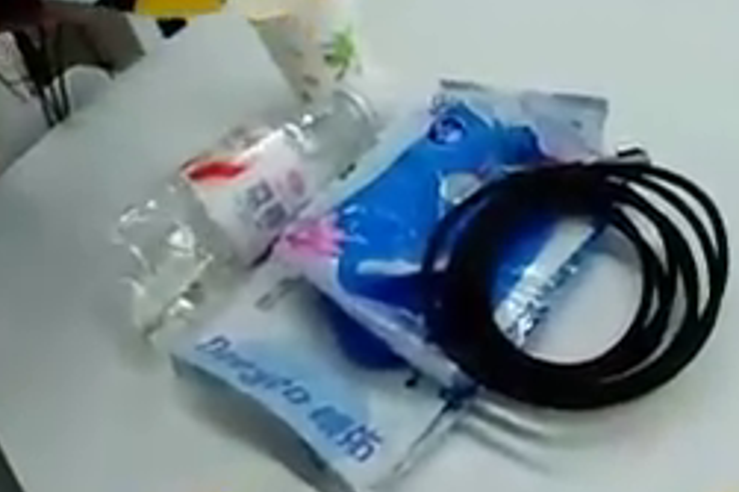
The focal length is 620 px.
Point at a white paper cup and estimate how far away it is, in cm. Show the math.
Position in the image: (304, 22)
Edges: (268, 50), (358, 20)
Apparent span = √((358 - 268)² + (50 - 20)²) = 95 px
Physical span ≈ 5.5 cm
Depth = focal length × physical span / apparent span = 620 × 5.5 / 95 = 35.9 cm
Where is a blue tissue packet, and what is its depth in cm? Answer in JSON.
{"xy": [410, 204], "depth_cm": 28.1}
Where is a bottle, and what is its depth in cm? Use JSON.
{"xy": [228, 204], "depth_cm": 26.9}
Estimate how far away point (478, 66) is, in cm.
39.3
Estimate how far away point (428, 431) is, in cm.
21.2
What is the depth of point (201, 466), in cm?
22.6
